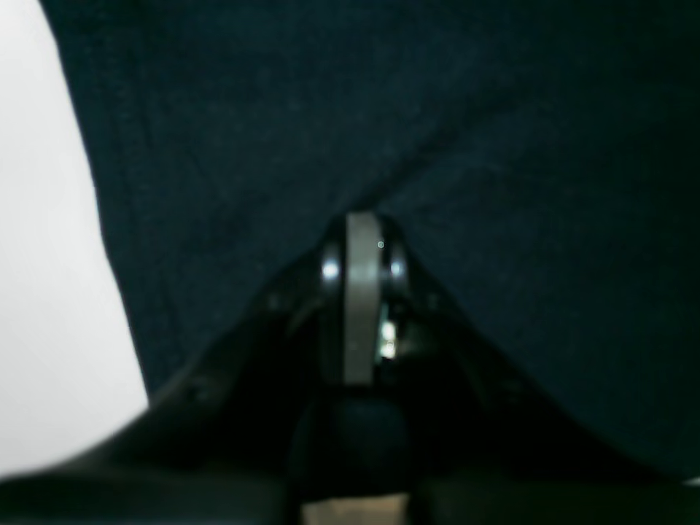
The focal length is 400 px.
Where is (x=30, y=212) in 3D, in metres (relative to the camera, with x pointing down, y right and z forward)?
(-0.015, -0.095, 0.118)

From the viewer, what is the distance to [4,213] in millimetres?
119

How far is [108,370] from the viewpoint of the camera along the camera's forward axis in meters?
0.125

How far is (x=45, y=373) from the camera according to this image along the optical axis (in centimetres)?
12.9

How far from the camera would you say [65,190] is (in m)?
0.117

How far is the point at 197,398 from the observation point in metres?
0.061

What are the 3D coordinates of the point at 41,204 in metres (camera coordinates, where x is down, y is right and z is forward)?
(-0.017, -0.091, 0.117)

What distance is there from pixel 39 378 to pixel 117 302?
0.134 ft

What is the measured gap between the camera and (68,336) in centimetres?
12.5

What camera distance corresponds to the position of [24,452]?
13.7 cm

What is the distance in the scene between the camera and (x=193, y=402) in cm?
6.1

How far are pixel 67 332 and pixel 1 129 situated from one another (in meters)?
0.062

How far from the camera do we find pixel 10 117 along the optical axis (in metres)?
0.113

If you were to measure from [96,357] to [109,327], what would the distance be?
0.45 inches

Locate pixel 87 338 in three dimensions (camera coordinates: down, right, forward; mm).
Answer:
(24, -82, 124)

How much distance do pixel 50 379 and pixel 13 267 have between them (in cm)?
3.8
